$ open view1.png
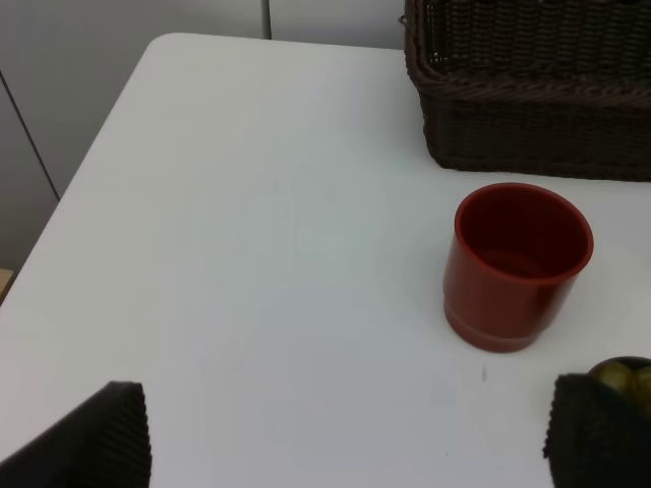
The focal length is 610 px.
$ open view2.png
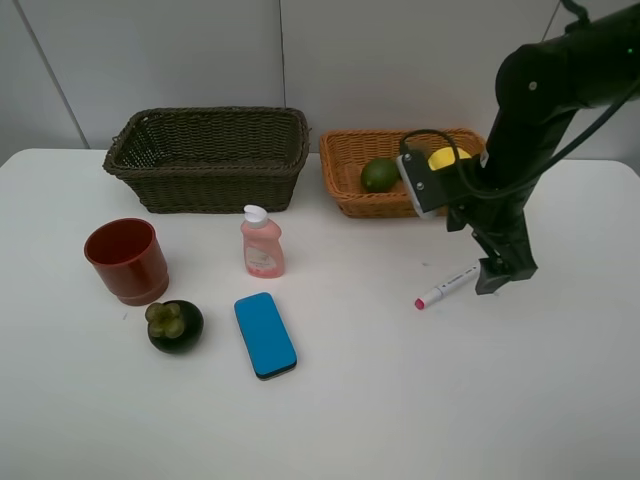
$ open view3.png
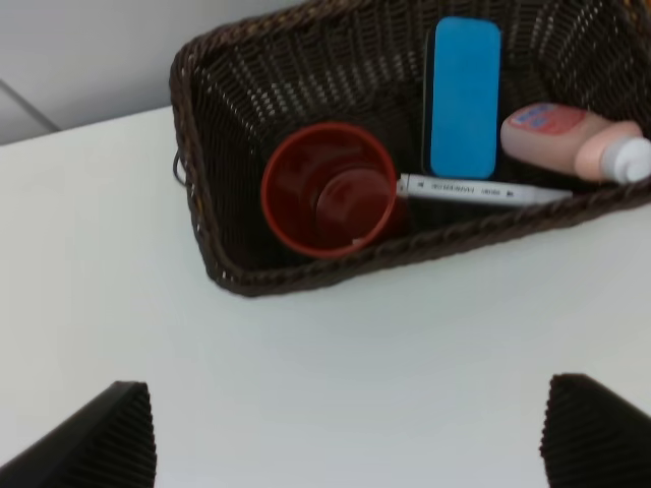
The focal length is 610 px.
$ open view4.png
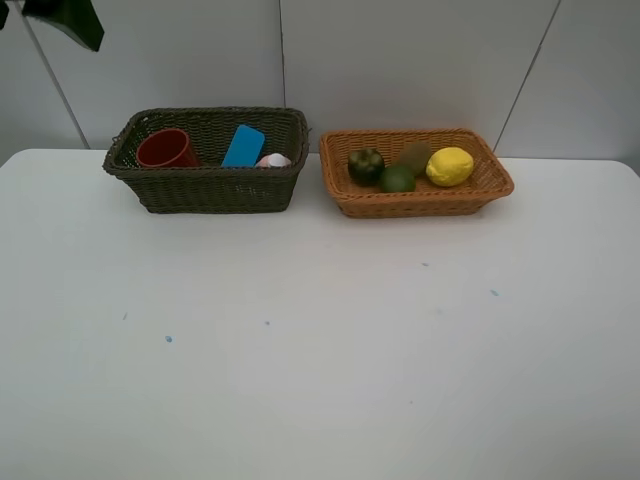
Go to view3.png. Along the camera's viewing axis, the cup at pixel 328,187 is 44 cm out.
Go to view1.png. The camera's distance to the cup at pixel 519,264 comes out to 43 cm.
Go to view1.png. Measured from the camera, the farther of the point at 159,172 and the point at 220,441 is the point at 159,172.
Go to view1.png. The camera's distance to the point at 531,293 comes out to 35 cm.
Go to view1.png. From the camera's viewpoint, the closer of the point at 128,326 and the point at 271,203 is the point at 128,326.
